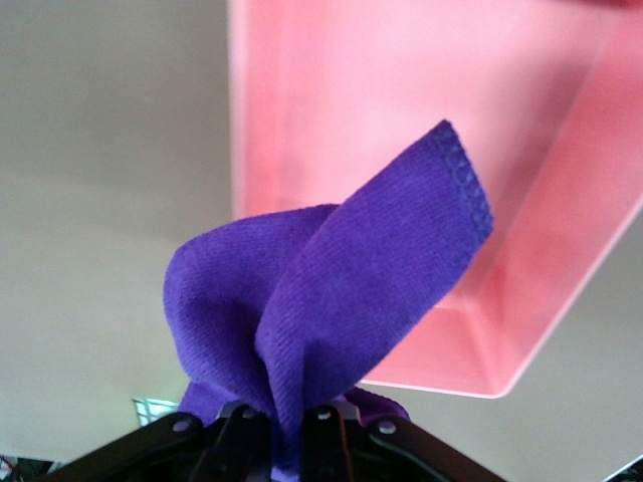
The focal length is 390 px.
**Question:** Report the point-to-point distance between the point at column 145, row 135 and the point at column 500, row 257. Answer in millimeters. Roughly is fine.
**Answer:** 344

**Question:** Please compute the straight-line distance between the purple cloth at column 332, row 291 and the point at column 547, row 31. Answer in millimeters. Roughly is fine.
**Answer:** 260

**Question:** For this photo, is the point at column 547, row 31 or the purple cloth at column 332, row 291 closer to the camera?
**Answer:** purple cloth at column 332, row 291

